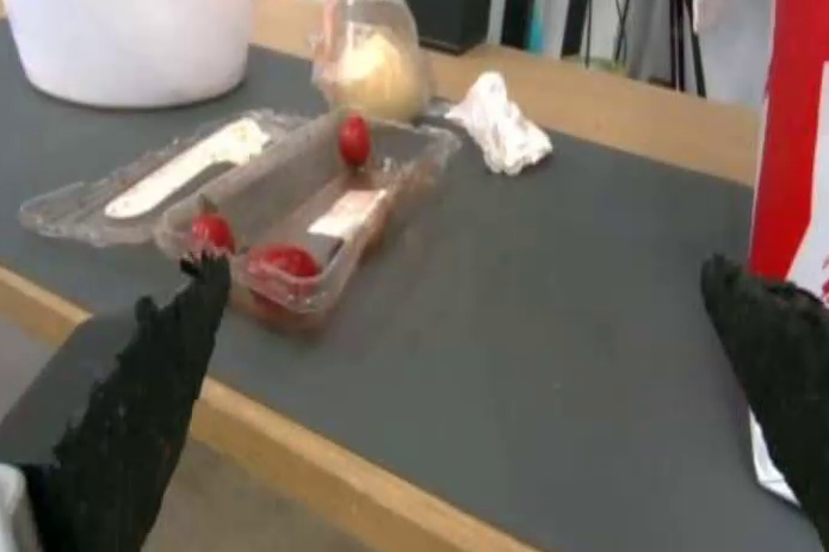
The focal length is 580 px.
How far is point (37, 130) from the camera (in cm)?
43.8
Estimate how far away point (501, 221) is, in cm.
41.3
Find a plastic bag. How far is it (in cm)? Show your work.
Pixel: (371, 64)
Edges: (320, 34), (426, 59)
Apparent size = √((426 − 320)² + (59 − 34)²) = 109 px
Actual size ≈ 9.4 cm
Depth = focal length × actual size ÷ apparent size = 580 × 9.4 ÷ 109 = 50.0 cm
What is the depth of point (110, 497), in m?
0.08
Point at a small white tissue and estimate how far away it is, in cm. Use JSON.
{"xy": [511, 142], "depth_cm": 47.2}
